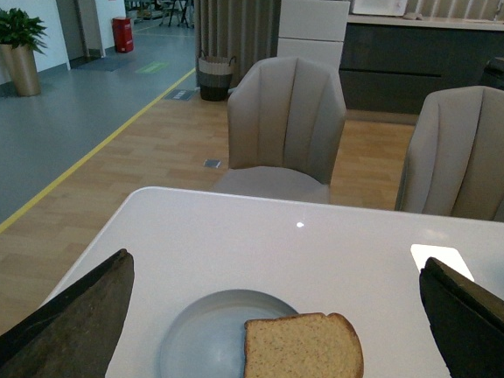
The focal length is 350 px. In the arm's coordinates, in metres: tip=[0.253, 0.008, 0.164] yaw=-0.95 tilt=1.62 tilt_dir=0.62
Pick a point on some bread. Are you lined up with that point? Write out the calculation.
Bread: at (299, 354)
Where the gripper would land, going straight down: below the image
Gap right in the image ≈ 0.071 m
Gap up in the image ≈ 0.205 m
Image right, in the arm's axes = (cos(yaw), sin(yaw)) = (cos(-0.95), sin(-0.95)) = (0.582, -0.813)
Image up, in the arm's axes = (-sin(yaw), cos(yaw)) = (0.813, 0.582)
Move = gap right × image right + gap up × image up = 0.071 × (0.582, -0.813) + 0.205 × (0.813, 0.582) = (0.208, 0.062) m
Goal = tip + move = (0.253, 0.008) + (0.208, 0.062) = (0.461, 0.070) m
Distance to move = √(0.208² + 0.062²) = 0.217 m
Lined up (within 0.02 m)? 0.217 ≥ 0.02, so no
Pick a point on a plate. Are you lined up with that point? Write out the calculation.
Plate: at (202, 350)
Where the gripper would land, going straight down: below the image
Gap right in the image ≈ -0.051 m
Gap up in the image ≈ 0.233 m
Image right, in the arm's axes = (cos(yaw), sin(yaw)) = (cos(-0.95), sin(-0.95)) = (0.582, -0.813)
Image up, in the arm's axes = (-sin(yaw), cos(yaw)) = (0.813, 0.582)
Move = gap right × image right + gap up × image up = -0.051 × (0.582, -0.813) + 0.233 × (0.813, 0.582) = (0.160, 0.177) m
Goal = tip + move = (0.253, 0.008) + (0.160, 0.177) = (0.413, 0.185) m
Distance to move = √(0.160² + 0.177²) = 0.239 m
Lined up (within 0.02 m)? 0.239 ≥ 0.02, so no
